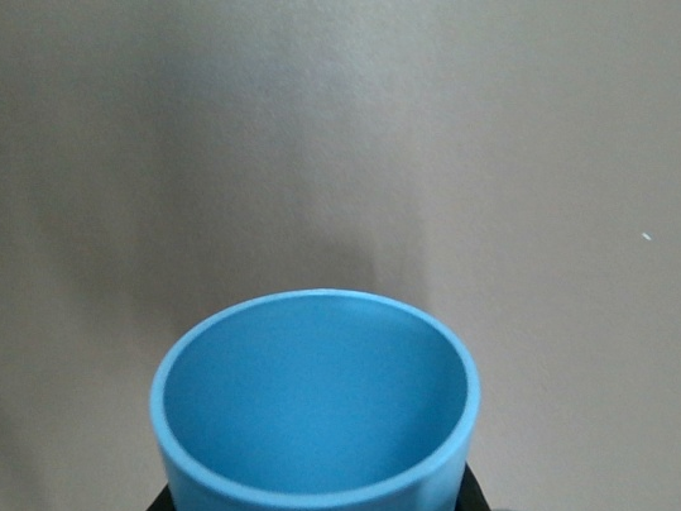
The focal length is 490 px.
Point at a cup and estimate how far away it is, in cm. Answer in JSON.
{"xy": [313, 411], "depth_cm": 16.2}
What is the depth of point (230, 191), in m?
0.191
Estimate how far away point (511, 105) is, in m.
0.197
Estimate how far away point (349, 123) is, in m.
0.194
